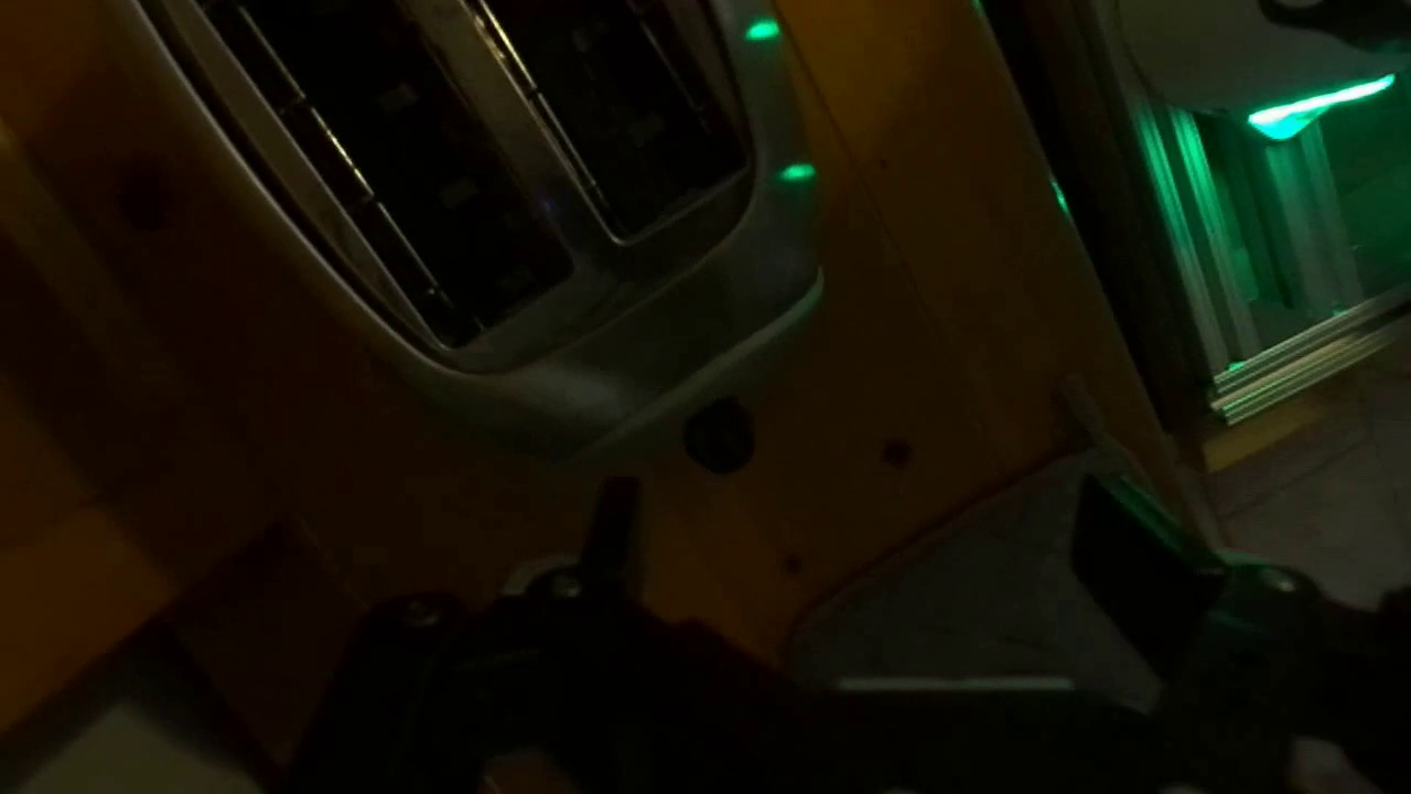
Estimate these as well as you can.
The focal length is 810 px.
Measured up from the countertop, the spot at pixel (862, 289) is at 0.0 inches.
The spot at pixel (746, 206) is 6.7 inches above the countertop.
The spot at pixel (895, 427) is 0.0 inches above the countertop.
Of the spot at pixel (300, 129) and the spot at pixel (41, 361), the spot at pixel (300, 129) is higher.
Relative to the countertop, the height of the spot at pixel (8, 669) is 5.4 inches.
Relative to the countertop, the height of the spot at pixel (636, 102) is 6.3 inches.
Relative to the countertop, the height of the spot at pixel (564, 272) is 6.5 inches.
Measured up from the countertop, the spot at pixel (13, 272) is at 1.7 inches.
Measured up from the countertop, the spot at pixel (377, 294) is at 6.8 inches.
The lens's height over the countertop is 14.8 inches.
